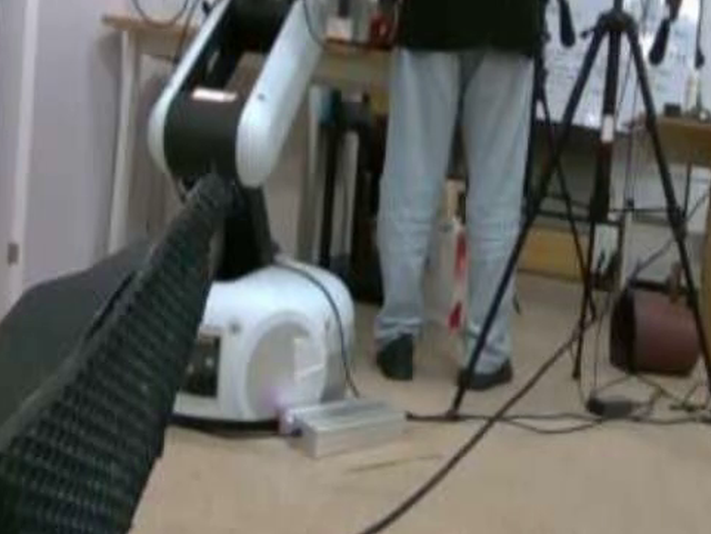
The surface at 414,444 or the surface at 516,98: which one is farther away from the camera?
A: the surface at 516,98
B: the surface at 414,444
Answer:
A
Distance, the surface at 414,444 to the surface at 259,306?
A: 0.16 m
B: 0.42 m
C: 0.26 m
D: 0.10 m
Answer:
B
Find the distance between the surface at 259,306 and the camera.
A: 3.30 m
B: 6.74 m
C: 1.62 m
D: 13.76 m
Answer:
C
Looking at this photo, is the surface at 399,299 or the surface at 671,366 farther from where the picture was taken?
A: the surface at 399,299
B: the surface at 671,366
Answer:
B
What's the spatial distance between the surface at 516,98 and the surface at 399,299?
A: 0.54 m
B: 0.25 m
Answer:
A
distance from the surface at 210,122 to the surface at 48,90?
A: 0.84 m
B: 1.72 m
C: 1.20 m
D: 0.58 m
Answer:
C
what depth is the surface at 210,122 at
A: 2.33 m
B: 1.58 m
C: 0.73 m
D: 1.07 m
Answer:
B
